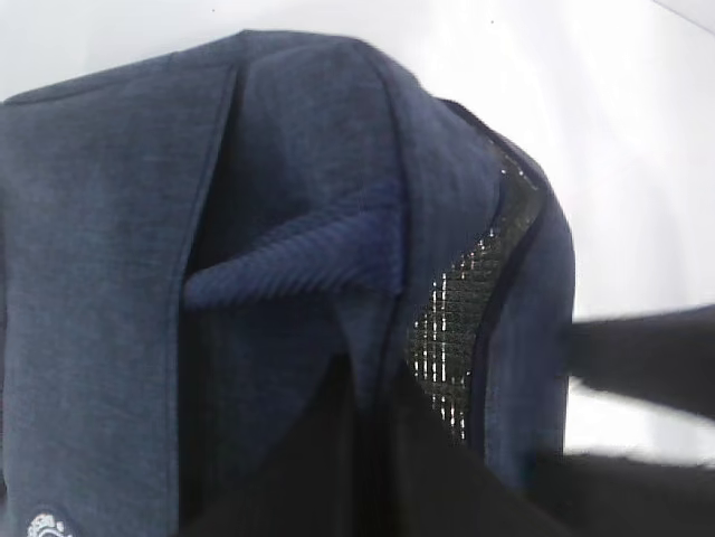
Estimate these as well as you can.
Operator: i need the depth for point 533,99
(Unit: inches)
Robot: 17.0 in
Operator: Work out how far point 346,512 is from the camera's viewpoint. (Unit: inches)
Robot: 2.6 in
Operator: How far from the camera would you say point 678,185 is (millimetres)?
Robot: 511 mm
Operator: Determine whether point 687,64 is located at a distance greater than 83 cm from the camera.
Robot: nope
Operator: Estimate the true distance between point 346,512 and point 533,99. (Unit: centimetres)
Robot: 41.8 cm
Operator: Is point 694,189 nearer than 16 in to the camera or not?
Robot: nope
